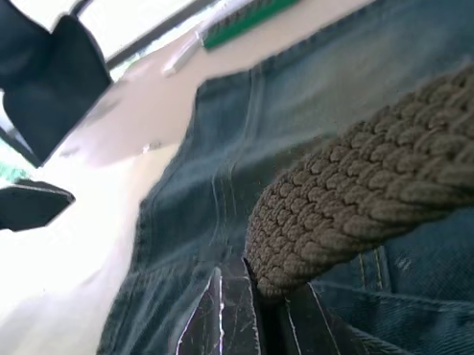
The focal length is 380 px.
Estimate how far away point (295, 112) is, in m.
0.256
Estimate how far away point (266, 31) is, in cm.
42.5
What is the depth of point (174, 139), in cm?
36.9
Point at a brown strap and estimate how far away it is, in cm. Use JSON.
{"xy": [454, 144], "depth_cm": 5.7}
